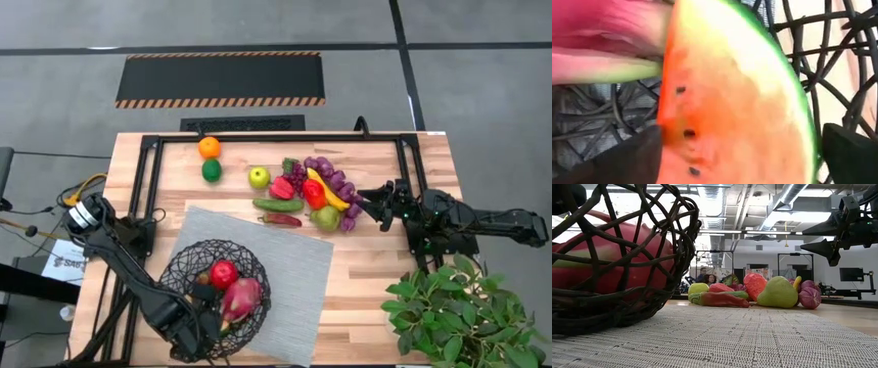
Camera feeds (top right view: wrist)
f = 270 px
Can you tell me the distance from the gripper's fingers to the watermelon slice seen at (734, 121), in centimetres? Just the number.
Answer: 1.6
